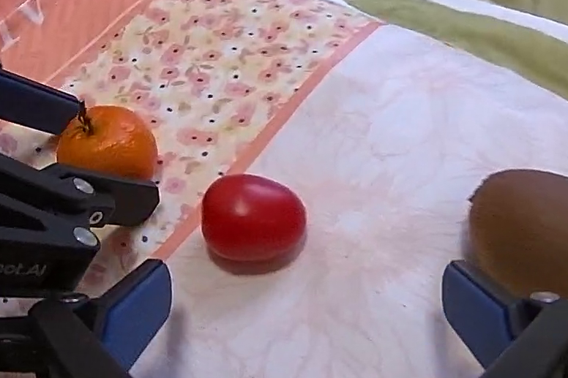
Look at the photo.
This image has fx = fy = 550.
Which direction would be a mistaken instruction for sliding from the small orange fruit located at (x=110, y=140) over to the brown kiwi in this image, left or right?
Left
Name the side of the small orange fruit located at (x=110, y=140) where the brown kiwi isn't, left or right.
Left
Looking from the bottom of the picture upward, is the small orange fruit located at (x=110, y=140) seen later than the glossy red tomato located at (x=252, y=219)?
Yes
